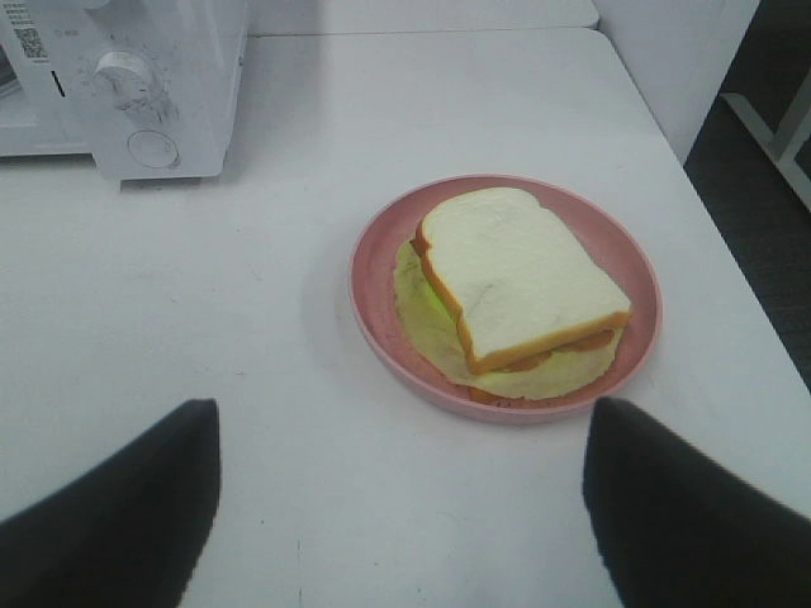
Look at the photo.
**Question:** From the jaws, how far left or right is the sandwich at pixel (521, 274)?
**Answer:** 8.1 cm to the right.

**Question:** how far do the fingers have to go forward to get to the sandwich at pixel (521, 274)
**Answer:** Roughly 28.0 cm.

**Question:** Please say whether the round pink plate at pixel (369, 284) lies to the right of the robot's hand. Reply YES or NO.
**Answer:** NO.

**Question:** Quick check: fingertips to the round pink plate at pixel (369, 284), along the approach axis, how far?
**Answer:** Roughly 31.7 cm.

